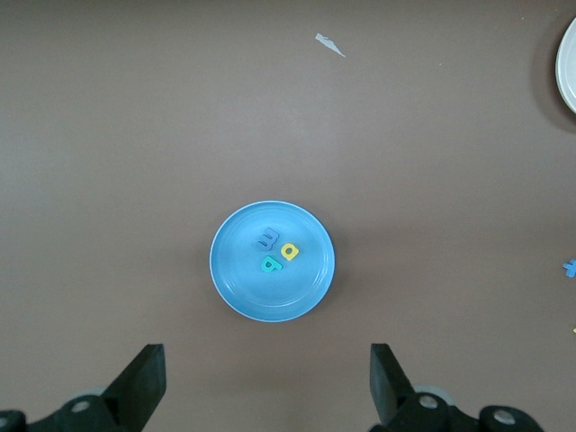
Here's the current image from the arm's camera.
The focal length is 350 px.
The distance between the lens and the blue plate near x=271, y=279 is 22.5 inches.
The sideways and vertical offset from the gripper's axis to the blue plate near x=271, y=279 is 0.9 inches to the left and 2.8 inches down.
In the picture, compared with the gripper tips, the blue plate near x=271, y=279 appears higher.
